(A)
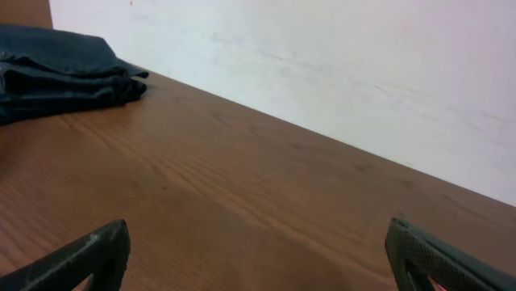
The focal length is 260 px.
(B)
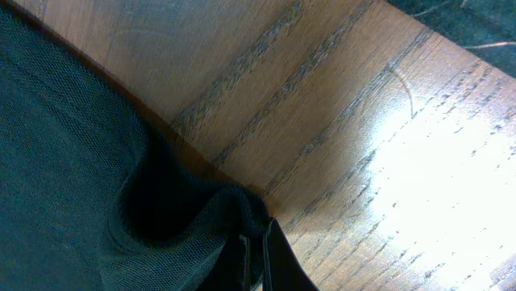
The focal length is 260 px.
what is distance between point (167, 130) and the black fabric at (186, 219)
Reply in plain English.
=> The distance is about 3.8 centimetres.
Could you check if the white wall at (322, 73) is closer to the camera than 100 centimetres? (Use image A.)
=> Yes.
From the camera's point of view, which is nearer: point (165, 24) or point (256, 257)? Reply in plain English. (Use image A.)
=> Point (256, 257) is closer.
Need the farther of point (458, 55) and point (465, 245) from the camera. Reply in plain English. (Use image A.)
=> Point (458, 55) is the farther one.
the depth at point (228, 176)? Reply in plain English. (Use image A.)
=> Roughly 41.0 centimetres.
